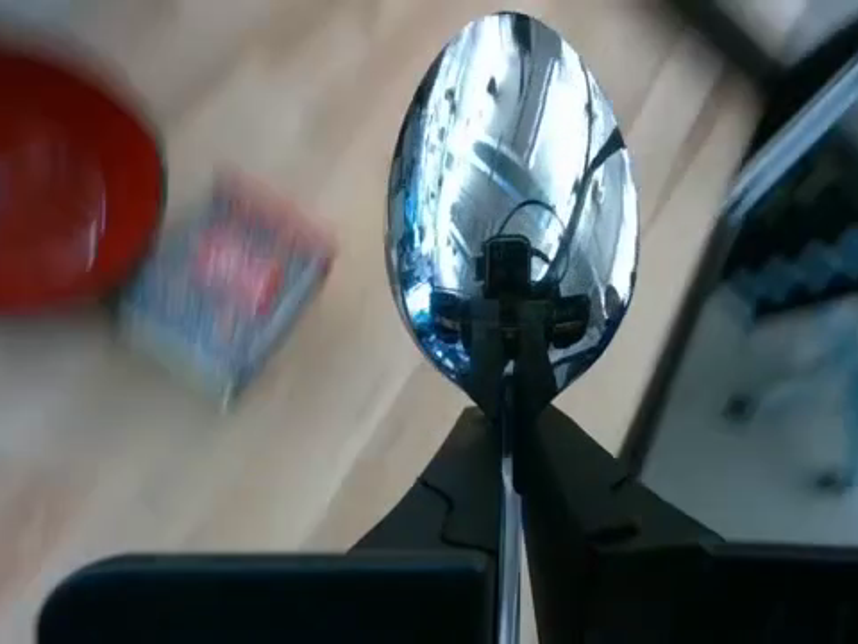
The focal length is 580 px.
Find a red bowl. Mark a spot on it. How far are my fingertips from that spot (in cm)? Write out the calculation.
Where the fingertips would meet: at (500, 429), depth ≈ 11.0 cm
Red bowl: at (18, 161), depth ≈ 23.4 cm
Ahead = object depth - fingertip depth = 23.4 - 11.0 = 12.4 cm
Right of the fingertips ≈ -18.5 cm
Down from the fingertips ≈ -8.7 cm
Total distance = √(ahead² + right² + down²) = √(12.4² + (-18.5)² + (-8.7)²) = 23.9 cm
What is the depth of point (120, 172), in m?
0.237
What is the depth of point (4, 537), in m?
0.232
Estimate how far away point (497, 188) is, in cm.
10.2
